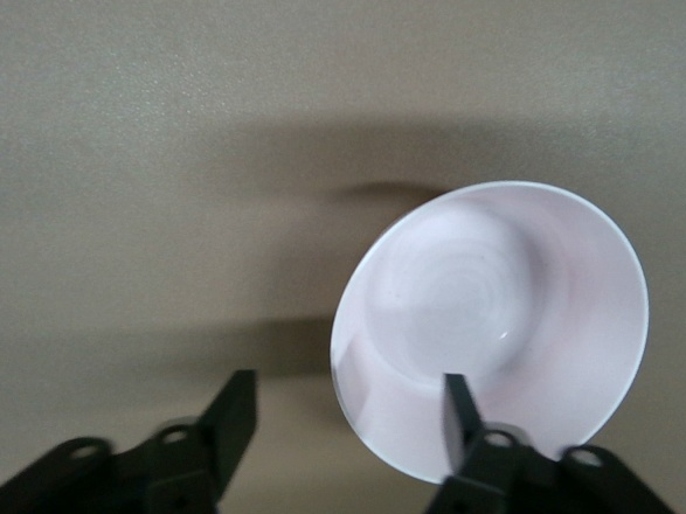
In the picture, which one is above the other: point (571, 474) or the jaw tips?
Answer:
In the picture, the jaw tips are above point (571, 474).
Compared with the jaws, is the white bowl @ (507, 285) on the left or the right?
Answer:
Right, as far as I can tell.
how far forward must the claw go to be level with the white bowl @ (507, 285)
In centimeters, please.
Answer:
Approx. 3.4 centimeters.
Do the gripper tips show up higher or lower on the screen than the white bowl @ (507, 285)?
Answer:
The gripper tips are lower in the image.
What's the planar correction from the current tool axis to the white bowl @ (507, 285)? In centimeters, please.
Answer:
Move 6.6 centimeters to the right and 3.9 centimeters up.
